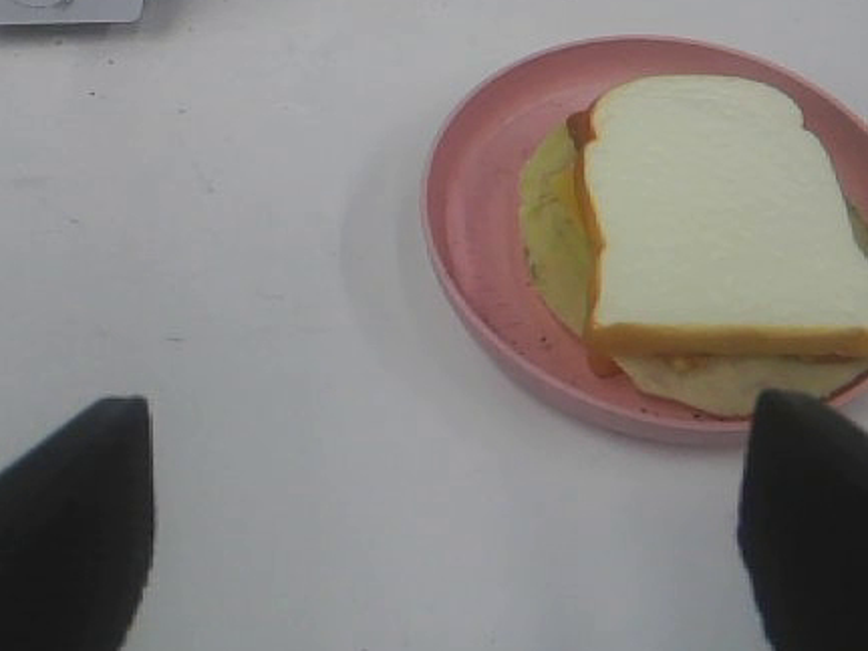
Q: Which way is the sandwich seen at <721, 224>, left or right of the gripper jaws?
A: right
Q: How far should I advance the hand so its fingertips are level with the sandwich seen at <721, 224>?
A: 24.9 centimetres
